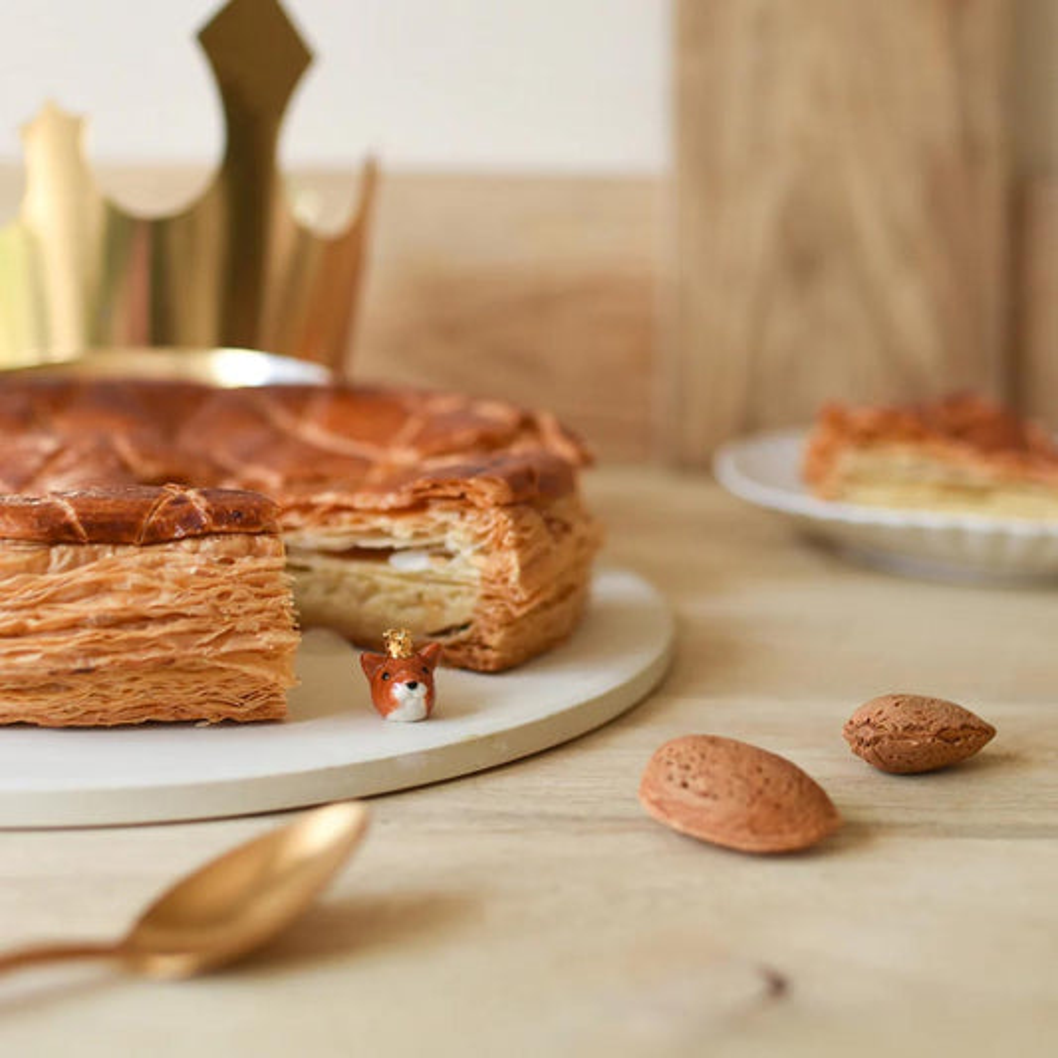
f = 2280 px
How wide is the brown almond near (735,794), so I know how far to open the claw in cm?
It's about 1.9 centimeters across.
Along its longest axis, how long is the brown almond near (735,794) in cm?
Roughly 3.8 centimeters at its longest.
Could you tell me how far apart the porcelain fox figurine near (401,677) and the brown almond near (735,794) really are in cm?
Around 8.1 centimeters, point to point.
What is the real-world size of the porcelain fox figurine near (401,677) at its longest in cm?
Somewhere around 1.9 centimeters.
